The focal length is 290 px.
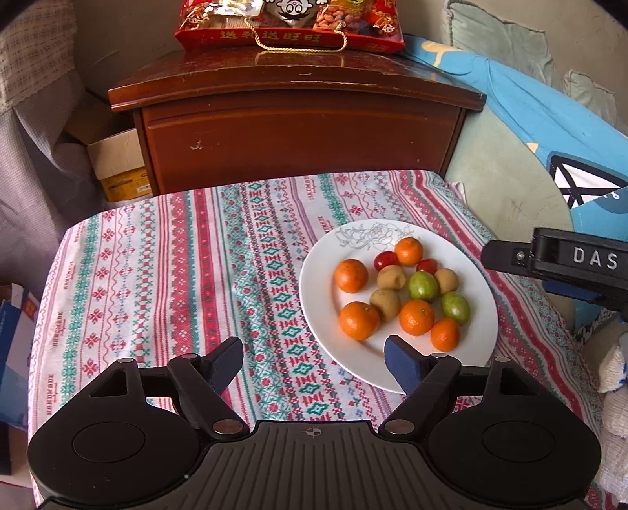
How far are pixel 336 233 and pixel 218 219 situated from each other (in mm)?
138

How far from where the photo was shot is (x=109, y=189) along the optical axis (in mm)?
433

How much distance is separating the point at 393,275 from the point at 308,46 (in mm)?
444

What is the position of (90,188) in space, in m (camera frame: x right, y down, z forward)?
(-0.411, -0.152, 0.405)

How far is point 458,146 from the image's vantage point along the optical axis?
1.343 ft

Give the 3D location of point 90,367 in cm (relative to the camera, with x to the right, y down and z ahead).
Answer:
(-20.3, 8.7, 19.6)

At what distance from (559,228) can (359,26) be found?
448 millimetres

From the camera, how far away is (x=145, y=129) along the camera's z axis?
0.925ft

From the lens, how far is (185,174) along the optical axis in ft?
1.101

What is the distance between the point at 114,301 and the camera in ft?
0.806

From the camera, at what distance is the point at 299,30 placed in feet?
1.205

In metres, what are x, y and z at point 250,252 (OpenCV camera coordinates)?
(-0.067, -0.019, 0.298)

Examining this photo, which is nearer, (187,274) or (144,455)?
(144,455)

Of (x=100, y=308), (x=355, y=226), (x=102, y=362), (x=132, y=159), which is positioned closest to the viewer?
(x=102, y=362)

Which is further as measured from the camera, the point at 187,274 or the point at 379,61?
the point at 379,61

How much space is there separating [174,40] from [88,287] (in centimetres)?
60.0

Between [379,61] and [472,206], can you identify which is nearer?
[379,61]

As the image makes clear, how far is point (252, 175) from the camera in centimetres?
36.5

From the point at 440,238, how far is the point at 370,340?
0.535ft

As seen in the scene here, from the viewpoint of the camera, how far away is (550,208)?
0.869 ft

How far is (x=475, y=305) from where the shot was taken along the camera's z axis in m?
0.271

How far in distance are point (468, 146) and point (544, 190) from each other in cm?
16.0

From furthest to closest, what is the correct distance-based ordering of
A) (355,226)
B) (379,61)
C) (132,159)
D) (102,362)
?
(132,159) → (379,61) → (355,226) → (102,362)
